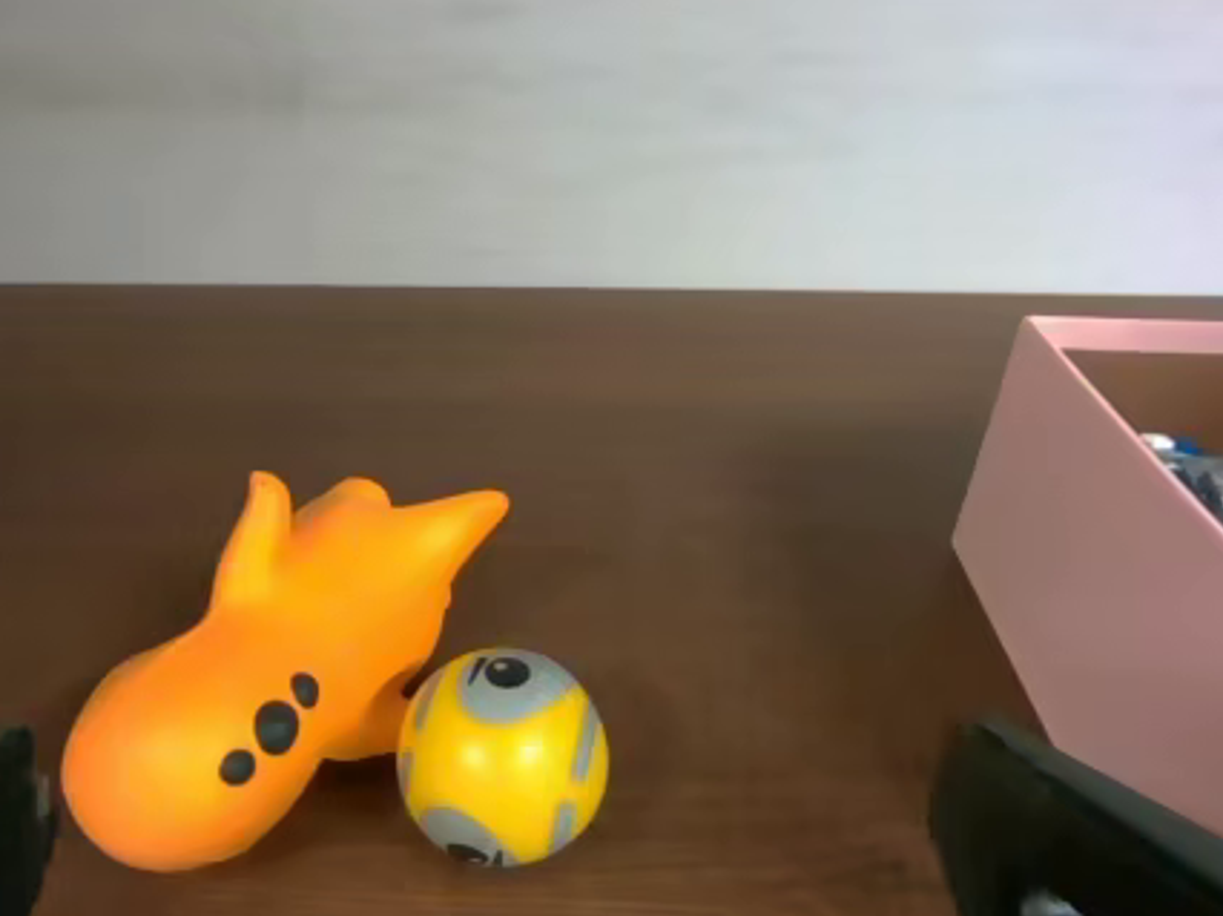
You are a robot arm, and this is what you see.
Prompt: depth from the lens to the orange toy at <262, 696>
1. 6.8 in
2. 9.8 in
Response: 2.

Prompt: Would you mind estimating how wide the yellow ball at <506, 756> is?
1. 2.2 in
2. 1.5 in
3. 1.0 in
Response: 1.

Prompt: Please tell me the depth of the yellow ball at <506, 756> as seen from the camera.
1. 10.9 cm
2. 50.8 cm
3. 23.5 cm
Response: 3.

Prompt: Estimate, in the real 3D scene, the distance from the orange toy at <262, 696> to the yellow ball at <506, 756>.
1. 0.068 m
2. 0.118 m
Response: 1.

